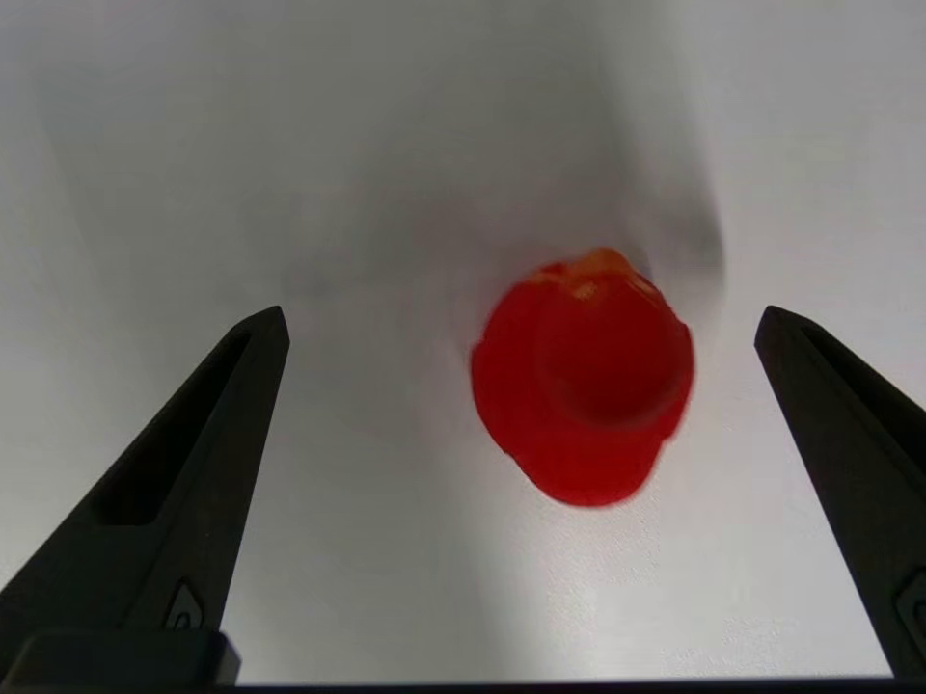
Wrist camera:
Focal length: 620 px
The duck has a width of 4.2 cm.
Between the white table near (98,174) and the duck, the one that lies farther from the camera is the white table.
